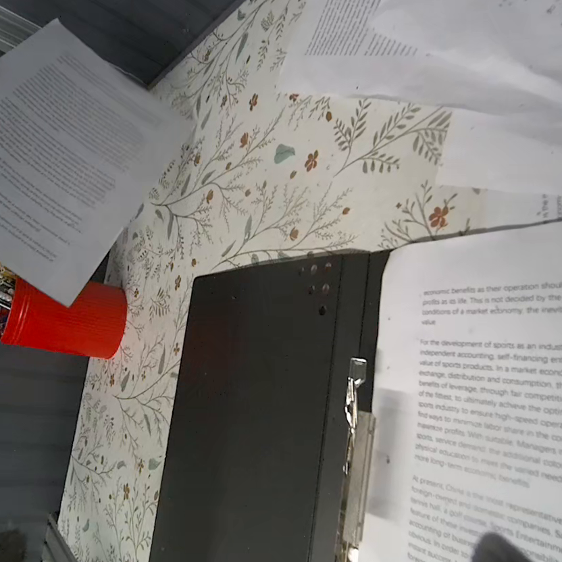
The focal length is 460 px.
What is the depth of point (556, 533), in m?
0.20
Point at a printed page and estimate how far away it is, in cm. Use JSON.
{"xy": [39, 148], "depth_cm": 46.0}
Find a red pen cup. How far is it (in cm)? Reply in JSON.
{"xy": [84, 328], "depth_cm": 64.0}
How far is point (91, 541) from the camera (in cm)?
61.9
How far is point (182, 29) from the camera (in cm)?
70.1
